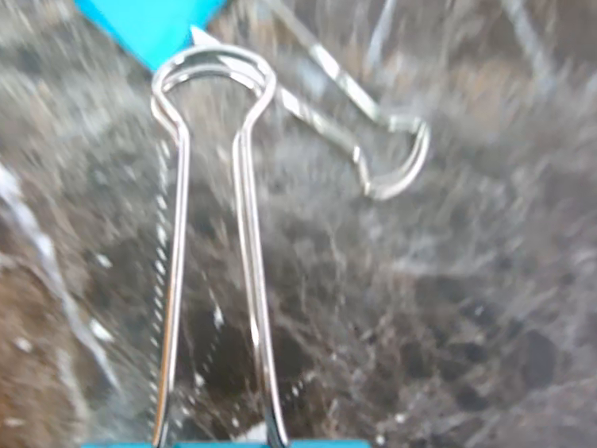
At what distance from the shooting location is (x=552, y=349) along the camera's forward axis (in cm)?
14.6

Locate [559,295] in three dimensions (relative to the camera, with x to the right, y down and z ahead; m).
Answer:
(0.064, 0.017, 0.148)

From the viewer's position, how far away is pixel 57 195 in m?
0.135

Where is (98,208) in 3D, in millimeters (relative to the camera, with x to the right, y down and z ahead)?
(-54, -4, 136)

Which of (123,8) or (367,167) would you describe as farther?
(367,167)

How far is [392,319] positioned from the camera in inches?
5.61

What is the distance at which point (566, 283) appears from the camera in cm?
14.8

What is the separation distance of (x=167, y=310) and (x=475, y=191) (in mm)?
85

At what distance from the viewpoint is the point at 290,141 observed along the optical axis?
14.2 centimetres

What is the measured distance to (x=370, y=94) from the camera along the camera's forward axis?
0.145m

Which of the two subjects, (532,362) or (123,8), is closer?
(123,8)

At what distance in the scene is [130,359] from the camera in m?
0.134

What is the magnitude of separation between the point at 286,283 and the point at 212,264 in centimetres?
2.0

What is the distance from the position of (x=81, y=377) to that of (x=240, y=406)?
42 millimetres

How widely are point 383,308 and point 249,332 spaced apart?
0.035 m

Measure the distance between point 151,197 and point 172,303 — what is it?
0.027m

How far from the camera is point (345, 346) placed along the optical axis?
0.141m

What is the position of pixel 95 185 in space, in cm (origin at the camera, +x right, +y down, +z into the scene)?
(-5.5, -1.0, 13.6)

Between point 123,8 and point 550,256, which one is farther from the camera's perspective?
point 550,256

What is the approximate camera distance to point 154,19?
129 mm

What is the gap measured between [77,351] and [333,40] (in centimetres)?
10.2
